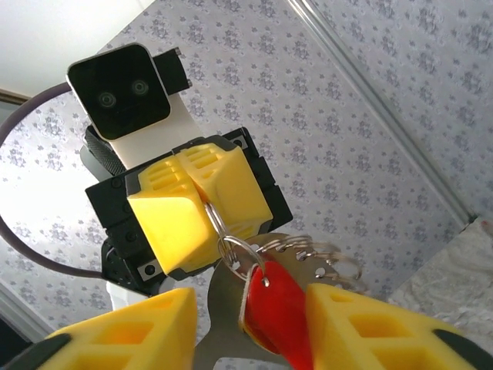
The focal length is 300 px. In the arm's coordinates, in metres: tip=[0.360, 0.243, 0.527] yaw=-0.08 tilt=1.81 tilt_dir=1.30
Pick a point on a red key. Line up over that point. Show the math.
Red key: pixel (276, 309)
Where the gripper would land: (262, 313)
Error right in the image ≈ 0.004 m
Error up in the image ≈ 0.000 m
Image right, in the arm's axes = (cos(yaw), sin(yaw)) = (cos(-0.08), sin(-0.08)) = (0.997, -0.080)
Image up, in the arm's axes = (-sin(yaw), cos(yaw)) = (0.080, 0.997)
Move = error right × image right + error up × image up = 0.004 × (0.997, -0.080) + 0.000 × (0.080, 0.997) = (0.004, 0.000) m
Target = tip + move = (0.360, 0.243) + (0.004, 0.000) = (0.364, 0.243) m
Distance to move = √(0.004² + 0.000²) = 0.004 m
Lined up to begin with (within 0.02 m)? 0.004 < 0.02, so yes
